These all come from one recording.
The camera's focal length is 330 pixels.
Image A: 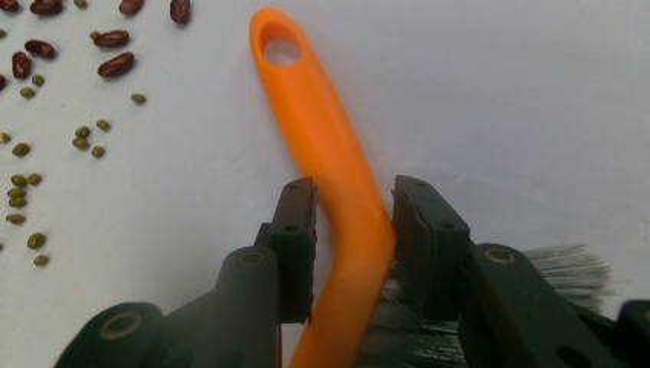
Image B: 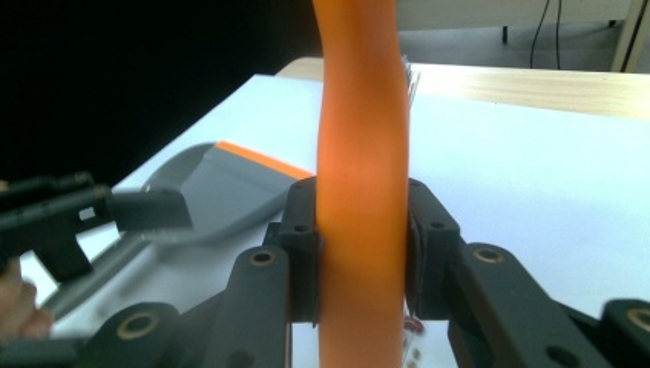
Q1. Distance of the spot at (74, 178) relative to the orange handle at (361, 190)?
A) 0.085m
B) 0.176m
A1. B)

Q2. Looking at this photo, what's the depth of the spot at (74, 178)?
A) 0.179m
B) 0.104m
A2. A)

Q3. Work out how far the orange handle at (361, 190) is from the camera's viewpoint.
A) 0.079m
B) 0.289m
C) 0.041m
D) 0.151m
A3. A)

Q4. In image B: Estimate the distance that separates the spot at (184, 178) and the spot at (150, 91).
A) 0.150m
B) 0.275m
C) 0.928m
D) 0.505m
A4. D)

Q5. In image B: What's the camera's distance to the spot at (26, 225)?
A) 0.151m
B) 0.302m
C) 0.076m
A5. A)

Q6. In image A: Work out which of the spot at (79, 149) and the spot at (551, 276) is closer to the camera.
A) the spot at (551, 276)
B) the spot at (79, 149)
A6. A)

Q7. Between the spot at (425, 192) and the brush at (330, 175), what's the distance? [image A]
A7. 0.027m

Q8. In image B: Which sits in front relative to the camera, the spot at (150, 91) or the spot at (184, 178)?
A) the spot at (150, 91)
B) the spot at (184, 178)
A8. B)

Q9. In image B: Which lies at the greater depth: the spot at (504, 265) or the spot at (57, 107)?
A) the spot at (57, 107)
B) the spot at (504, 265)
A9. A)

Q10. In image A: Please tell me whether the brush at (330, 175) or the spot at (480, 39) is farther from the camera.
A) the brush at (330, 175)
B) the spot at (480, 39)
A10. B)

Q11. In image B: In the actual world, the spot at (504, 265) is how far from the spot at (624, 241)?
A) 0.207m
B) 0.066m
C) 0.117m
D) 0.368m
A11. A)

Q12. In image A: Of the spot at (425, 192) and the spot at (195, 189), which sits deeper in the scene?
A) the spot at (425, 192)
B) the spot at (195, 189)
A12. B)

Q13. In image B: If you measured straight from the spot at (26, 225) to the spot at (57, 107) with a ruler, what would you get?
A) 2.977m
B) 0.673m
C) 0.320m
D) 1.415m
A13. B)

